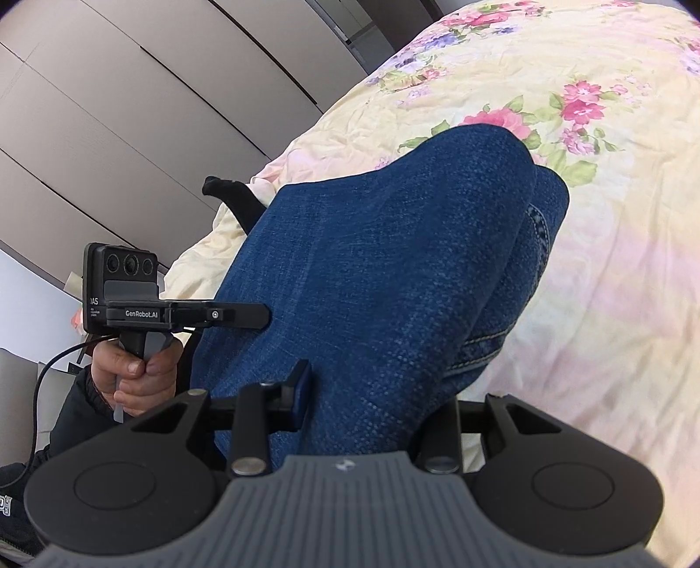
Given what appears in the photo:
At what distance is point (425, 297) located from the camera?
0.266 ft

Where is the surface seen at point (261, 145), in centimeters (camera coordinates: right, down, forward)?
(-47.2, -83.7, 168.4)

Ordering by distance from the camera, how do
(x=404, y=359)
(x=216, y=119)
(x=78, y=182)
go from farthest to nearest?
1. (x=216, y=119)
2. (x=78, y=182)
3. (x=404, y=359)

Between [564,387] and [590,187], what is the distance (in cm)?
24.2

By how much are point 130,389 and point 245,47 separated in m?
1.847

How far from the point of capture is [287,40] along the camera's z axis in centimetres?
145.9

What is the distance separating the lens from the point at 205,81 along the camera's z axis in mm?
1325

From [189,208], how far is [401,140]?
1.390 meters

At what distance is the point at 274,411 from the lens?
92 millimetres

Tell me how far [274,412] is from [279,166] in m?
0.832

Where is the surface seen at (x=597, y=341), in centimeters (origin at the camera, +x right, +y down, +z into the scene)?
(23.0, 4.4, 23.2)

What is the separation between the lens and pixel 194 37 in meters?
1.165

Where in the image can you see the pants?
[393,271]

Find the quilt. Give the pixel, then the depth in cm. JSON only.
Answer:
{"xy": [613, 196], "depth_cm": 26.8}

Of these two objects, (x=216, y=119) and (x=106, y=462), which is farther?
(x=216, y=119)

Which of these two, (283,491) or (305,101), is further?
(305,101)

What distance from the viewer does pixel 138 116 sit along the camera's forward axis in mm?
1201

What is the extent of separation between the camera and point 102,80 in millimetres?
989

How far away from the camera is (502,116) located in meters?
0.446
